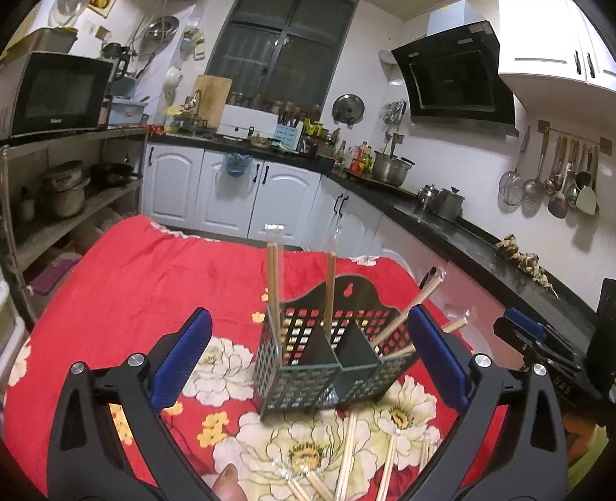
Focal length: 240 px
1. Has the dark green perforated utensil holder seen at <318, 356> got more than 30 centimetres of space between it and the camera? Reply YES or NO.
NO
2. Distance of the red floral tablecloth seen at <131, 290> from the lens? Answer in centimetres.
31.0 centimetres
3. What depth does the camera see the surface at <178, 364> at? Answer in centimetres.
7.3 centimetres
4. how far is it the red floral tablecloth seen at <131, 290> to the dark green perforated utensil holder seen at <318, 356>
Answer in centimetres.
31.0 centimetres
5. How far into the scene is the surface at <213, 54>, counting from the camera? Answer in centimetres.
147.9 centimetres
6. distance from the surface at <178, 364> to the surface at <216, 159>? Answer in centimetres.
157.4 centimetres
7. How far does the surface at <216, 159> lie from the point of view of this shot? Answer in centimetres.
140.8 centimetres
